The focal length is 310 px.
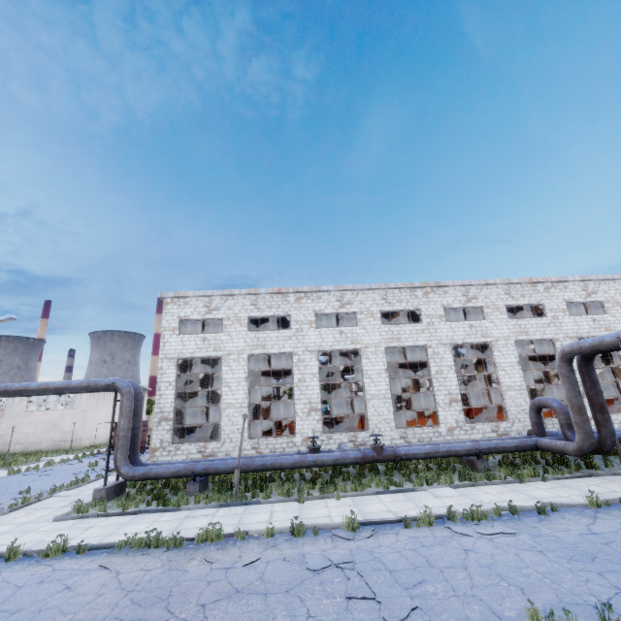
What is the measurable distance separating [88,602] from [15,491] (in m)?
16.5

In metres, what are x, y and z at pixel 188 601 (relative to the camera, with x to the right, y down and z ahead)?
(-2.36, 5.64, 6.02)

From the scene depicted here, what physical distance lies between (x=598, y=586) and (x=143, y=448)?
3484cm

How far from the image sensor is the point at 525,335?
21375 mm

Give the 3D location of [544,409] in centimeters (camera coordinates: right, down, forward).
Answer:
(1731, 735, 2294)

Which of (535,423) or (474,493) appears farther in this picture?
(535,423)

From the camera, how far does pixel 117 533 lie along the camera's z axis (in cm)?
984

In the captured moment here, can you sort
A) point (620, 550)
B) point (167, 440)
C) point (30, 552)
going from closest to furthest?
point (620, 550) → point (30, 552) → point (167, 440)

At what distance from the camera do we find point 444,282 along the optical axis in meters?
22.0

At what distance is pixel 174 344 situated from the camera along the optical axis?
20.1 m

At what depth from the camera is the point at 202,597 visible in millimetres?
6125

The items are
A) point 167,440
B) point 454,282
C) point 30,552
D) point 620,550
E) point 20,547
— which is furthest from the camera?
point 454,282

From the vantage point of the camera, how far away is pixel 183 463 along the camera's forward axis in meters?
15.1

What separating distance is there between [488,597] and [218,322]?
2603cm

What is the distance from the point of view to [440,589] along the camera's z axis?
19.3 feet

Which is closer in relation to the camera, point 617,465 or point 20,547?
point 20,547

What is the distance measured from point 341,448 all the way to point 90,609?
1295cm

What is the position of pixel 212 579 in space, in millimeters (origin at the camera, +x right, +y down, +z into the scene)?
(-2139, 5847, 6742)

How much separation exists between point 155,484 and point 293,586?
39.1ft

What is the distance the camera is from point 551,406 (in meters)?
15.3

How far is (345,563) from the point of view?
7.04 m

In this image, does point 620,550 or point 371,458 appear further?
point 371,458

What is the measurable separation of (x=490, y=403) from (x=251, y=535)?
33.6 meters
